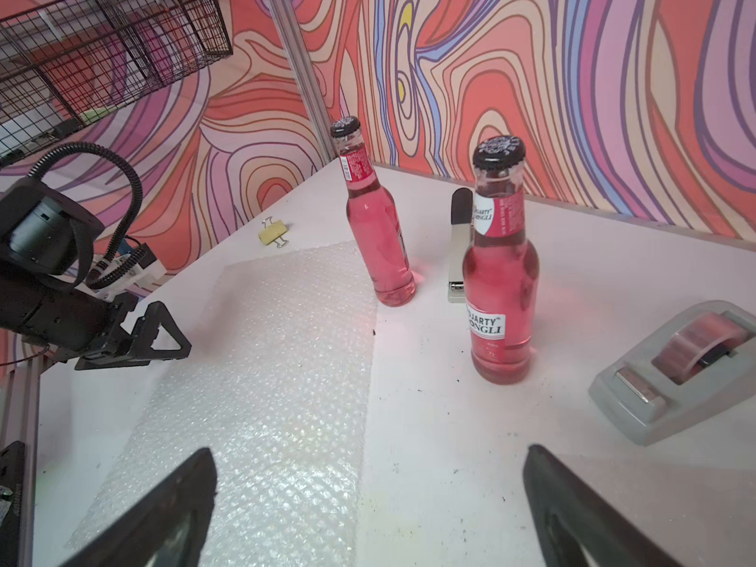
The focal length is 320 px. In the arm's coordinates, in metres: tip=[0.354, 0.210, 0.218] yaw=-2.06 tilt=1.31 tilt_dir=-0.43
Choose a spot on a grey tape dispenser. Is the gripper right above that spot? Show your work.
Grey tape dispenser: pixel (690, 373)
Where the gripper would land: below the picture
Gap right in the picture ≈ 0.207 m
Gap up in the picture ≈ 0.101 m
Picture right, in the arm's axes = (cos(yaw), sin(yaw)) = (cos(-2.06), sin(-2.06)) = (-0.470, -0.883)
Picture up, in the arm's axes = (-sin(yaw), cos(yaw)) = (0.883, -0.470)
Move = gap right × picture right + gap up × picture up = 0.207 × (-0.470, -0.883) + 0.101 × (0.883, -0.470) = (-0.008, -0.230) m
New position = tip + move = (0.354, 0.210) + (-0.008, -0.230) = (0.346, -0.020) m
Length of the move = √((-0.008)² + (-0.230)²) = 0.230 m
Lined up (within 0.02 m)? 0.230 ≥ 0.02, so no
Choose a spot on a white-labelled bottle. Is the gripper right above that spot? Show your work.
White-labelled bottle: pixel (502, 294)
Where the gripper would land: below the picture
Gap right in the picture ≈ 0.075 m
Gap up in the picture ≈ 0.129 m
Picture right, in the arm's axes = (cos(yaw), sin(yaw)) = (cos(-2.06), sin(-2.06)) = (-0.470, -0.883)
Picture up, in the arm's axes = (-sin(yaw), cos(yaw)) = (0.883, -0.470)
Move = gap right × picture right + gap up × picture up = 0.075 × (-0.470, -0.883) + 0.129 × (0.883, -0.470) = (0.079, -0.127) m
New position = tip + move = (0.354, 0.210) + (0.079, -0.127) = (0.433, 0.083) m
Length of the move = √(0.079² + (-0.127)²) = 0.150 m
Lined up (within 0.02 m)? 0.150 ≥ 0.02, so no
